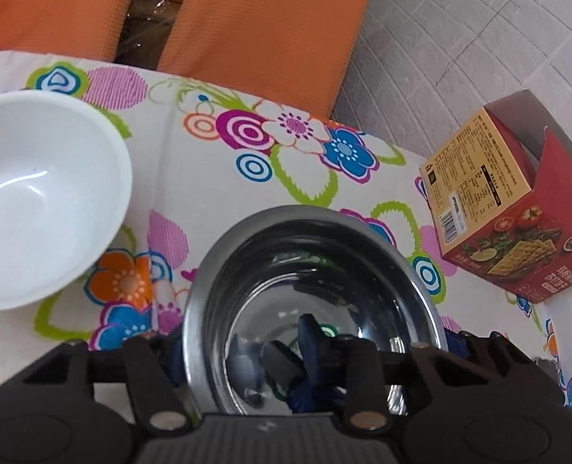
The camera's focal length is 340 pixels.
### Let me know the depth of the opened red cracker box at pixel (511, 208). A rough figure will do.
23cm

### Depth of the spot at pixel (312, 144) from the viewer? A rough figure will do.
29cm

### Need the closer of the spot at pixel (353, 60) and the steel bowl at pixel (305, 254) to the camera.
The steel bowl at pixel (305, 254)

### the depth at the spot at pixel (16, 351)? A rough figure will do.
11cm

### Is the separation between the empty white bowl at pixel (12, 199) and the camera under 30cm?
Yep

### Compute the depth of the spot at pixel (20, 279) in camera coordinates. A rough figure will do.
13cm

